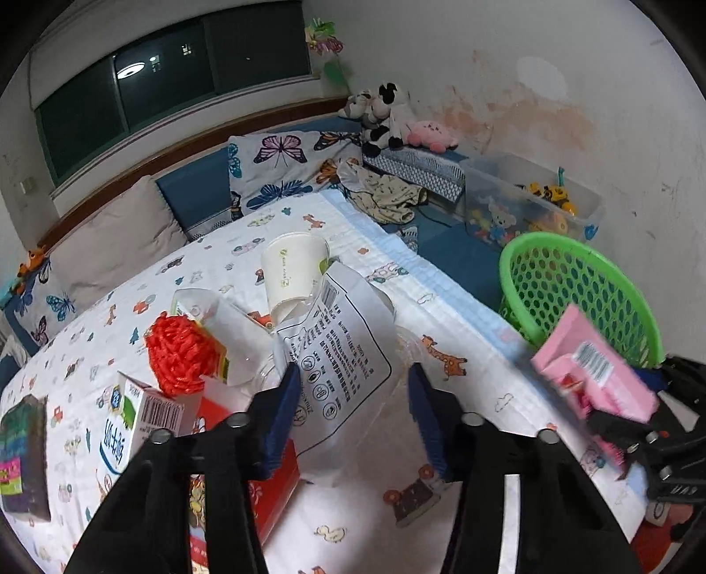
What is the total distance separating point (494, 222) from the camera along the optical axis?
0.72m

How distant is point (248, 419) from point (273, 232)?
36.4 cm

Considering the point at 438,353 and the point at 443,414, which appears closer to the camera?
the point at 443,414

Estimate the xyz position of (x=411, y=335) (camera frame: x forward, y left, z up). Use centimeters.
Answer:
(24.0, -5.4, -3.1)

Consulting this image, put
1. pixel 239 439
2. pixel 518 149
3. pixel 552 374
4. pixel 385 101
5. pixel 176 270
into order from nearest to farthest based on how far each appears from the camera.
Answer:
1. pixel 239 439
2. pixel 552 374
3. pixel 176 270
4. pixel 518 149
5. pixel 385 101

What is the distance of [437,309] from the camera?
0.845 ft

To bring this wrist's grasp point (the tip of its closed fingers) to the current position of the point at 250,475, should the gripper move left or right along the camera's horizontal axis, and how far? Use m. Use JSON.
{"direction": "left", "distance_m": 0.029}

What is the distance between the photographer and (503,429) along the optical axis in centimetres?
16.7

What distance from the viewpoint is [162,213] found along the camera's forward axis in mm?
828

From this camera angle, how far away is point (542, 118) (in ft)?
1.92

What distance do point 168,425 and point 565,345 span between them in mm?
280

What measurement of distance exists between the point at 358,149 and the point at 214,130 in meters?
0.76

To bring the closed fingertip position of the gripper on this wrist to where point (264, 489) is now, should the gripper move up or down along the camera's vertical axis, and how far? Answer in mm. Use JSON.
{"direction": "down", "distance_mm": 63}

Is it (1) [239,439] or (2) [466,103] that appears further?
(2) [466,103]

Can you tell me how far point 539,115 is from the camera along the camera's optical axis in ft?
1.93

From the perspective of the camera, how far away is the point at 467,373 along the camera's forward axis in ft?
0.68

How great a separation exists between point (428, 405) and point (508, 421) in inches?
5.39

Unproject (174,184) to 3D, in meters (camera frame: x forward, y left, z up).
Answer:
(0.869, 0.732, 0.478)

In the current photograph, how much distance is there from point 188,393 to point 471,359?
223 millimetres

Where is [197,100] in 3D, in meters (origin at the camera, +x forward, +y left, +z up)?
(1.210, 1.029, 1.324)

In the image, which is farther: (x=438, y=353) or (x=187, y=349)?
(x=438, y=353)

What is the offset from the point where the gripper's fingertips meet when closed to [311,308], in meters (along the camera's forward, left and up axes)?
(0.036, 0.025, 0.030)

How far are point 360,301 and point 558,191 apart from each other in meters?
0.87

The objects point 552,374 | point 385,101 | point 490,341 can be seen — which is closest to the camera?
point 552,374

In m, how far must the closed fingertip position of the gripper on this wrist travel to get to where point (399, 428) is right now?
0.09

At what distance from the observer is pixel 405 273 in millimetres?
299

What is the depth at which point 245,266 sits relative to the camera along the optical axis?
0.35 m
